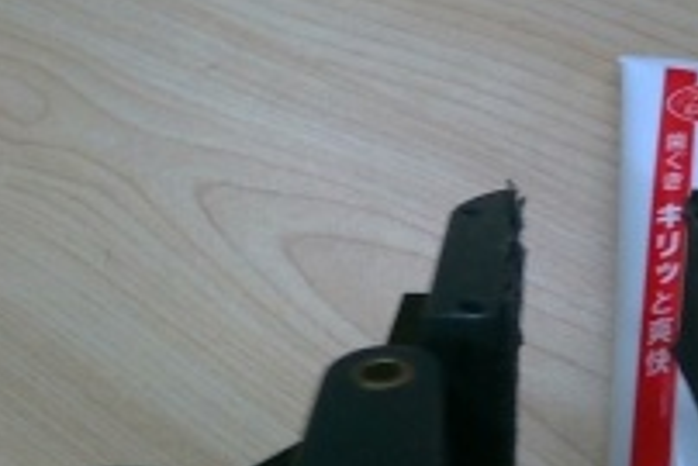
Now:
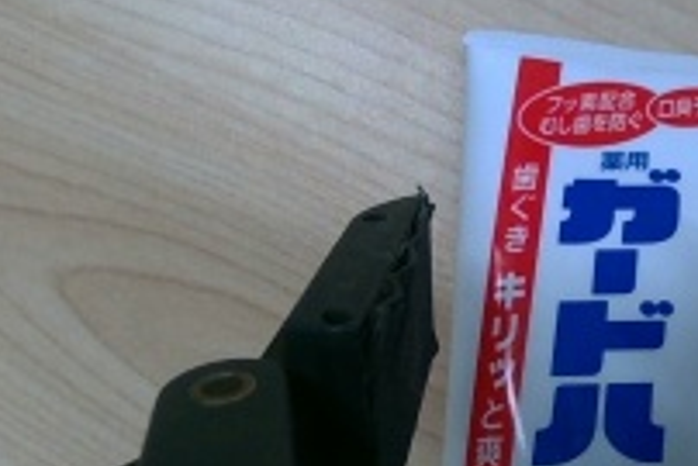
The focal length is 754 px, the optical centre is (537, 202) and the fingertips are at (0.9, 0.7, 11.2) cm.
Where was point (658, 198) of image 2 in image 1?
out of view
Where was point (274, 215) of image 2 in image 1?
[461, 194]
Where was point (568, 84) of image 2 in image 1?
out of view
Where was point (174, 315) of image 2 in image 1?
[377, 272]
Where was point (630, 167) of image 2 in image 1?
out of view
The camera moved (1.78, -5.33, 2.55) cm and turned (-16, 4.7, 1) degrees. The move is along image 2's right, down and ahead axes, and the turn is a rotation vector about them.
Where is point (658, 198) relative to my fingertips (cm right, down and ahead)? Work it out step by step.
Same point in image 1: out of view, so can't triangulate
Depth by eye: about 12.8 cm
Right of the camera = (x - centre x) * depth / focal length = (658 - 537) * 12.8 / 754 = 2.1 cm
Down from the camera = (y - centre y) * depth / focal length = (198 - 202) * 12.8 / 754 = -0.1 cm
From the fingertips = (right, down, depth) - fingertips = (2.1, -0.1, 12.8) - (0.9, 0.7, 11.2) = (1.2, -0.8, 1.6) cm
Between the fingers? no
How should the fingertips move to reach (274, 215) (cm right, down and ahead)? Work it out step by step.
Same point in image 1: (461, 194)
Lens distortion: small
With the camera's turn undone = (461, 194) rotated by (16, -4.7, -1) degrees = (391, -22)
Shift in y = -22 - 215 = -237 px
Pixels from centre = -22 - 202 = -224 px
Depth = (focal length * move down - pixels from centre * move ahead) / shift = (754 * (-5.33) - (-224) * 2.55) / (-237) = (-4018.82 - (-571.2)) / (-237) = -3447.62 / (-237) = 14.5 cm
Right of the camera = (x - centre x) * depth / focal length = (274 - 537) * 14.5 / 754 = -5.1 cm
Down from the camera = (y - centre y) * depth / focal length = (215 - 202) * 14.5 / 754 = 0.2 cm
From the fingertips = (right, down, depth) - fingertips = (-5.1, 0.2, 14.5) - (0.9, 0.7, 11.2) = (-6.0, -0.5, 3.3) cm
Between the fingers? no
